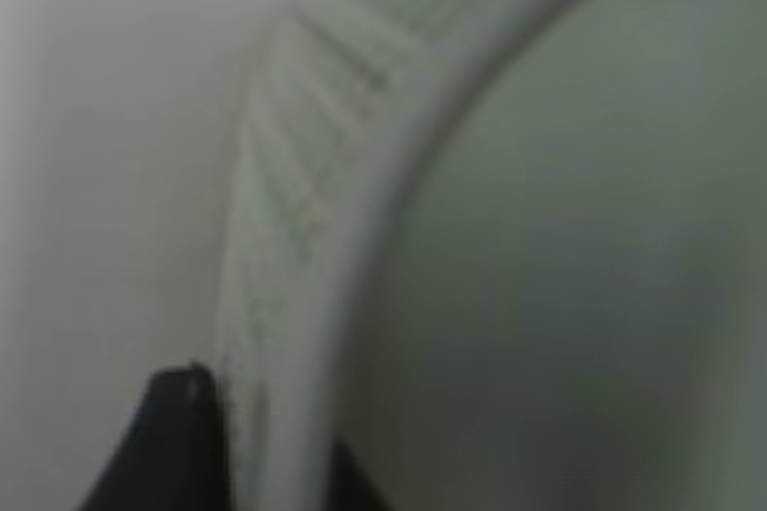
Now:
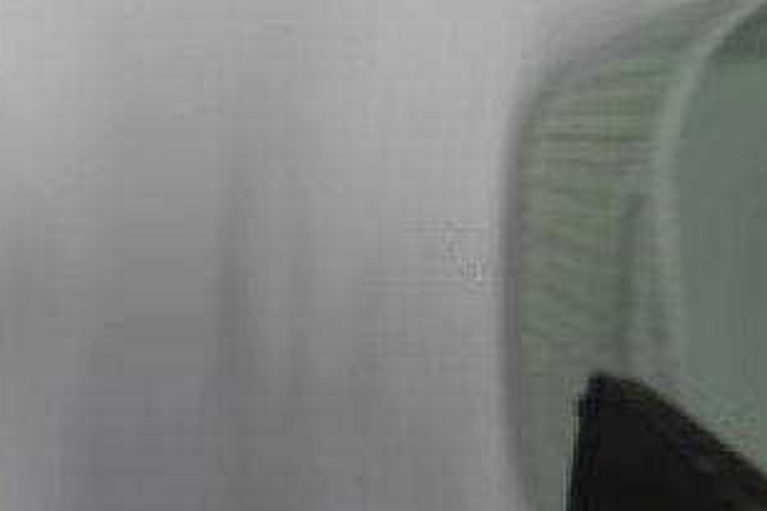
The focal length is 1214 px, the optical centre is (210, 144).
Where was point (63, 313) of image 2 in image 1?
out of view
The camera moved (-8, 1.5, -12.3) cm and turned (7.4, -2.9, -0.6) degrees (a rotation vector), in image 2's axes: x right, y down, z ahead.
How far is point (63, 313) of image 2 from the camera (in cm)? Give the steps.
In image 1: out of view, so can't triangulate
Estimated depth ~ 27.8 cm
